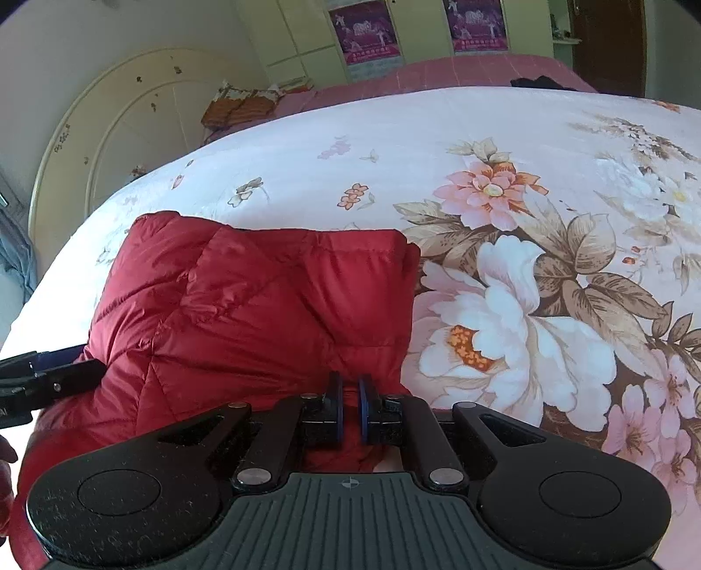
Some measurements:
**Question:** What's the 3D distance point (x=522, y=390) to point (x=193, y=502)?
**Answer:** 0.119 meters.

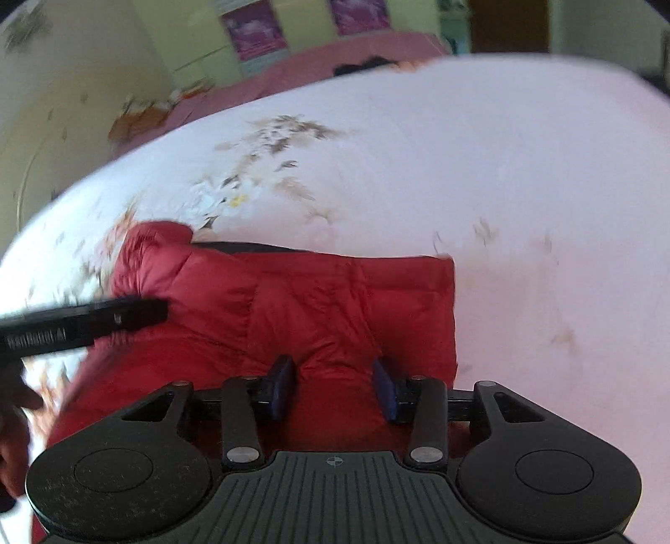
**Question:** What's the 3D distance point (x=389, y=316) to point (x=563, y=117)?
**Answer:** 0.304 meters.

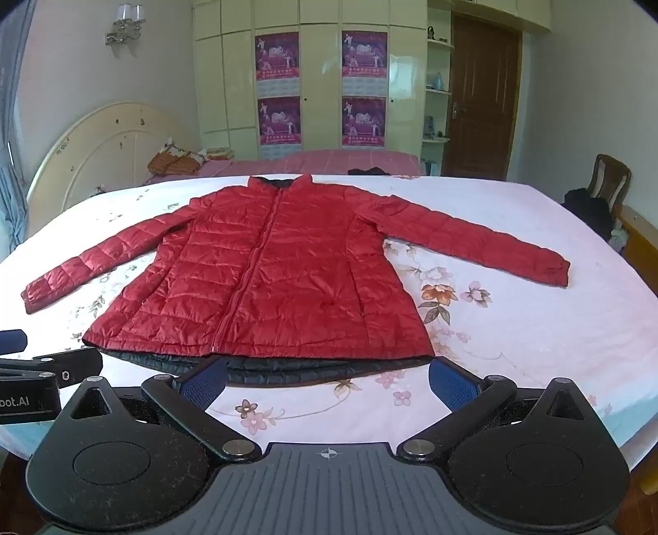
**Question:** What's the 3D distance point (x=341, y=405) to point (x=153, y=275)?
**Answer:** 0.384 meters.

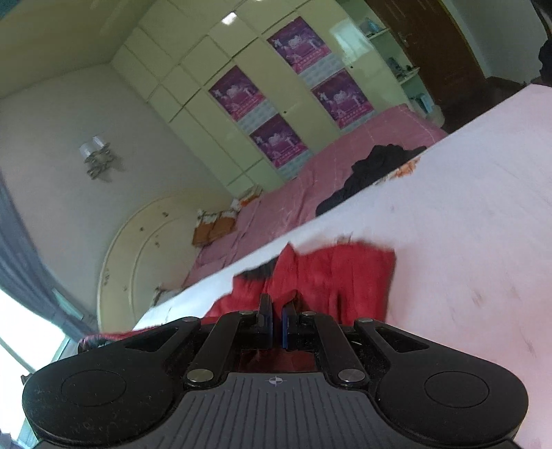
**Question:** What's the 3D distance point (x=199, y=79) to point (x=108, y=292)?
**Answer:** 1.915 meters.

